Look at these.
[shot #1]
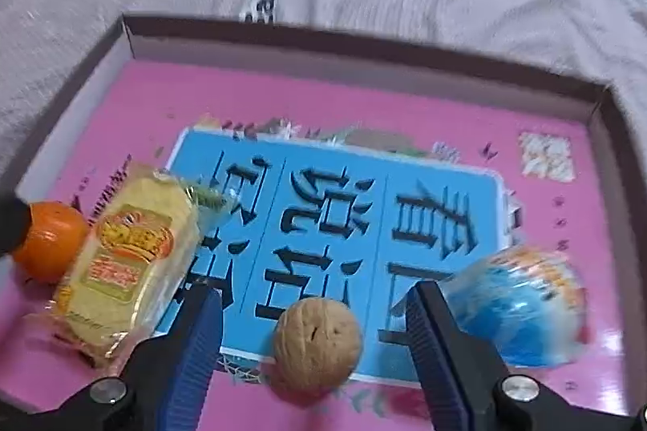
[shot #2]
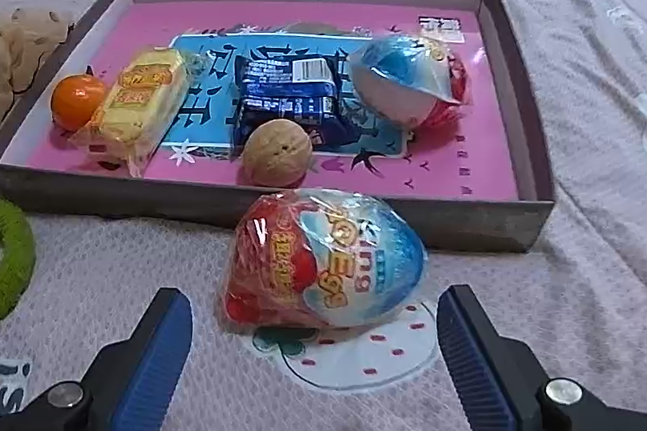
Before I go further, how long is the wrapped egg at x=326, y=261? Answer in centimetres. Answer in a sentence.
The overall length of the wrapped egg at x=326, y=261 works out to 7.4 cm.
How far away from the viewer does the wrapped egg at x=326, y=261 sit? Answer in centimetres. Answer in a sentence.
The depth of the wrapped egg at x=326, y=261 is 16.6 cm.
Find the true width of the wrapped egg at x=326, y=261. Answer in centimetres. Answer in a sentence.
The real width of the wrapped egg at x=326, y=261 is roughly 5.1 cm.
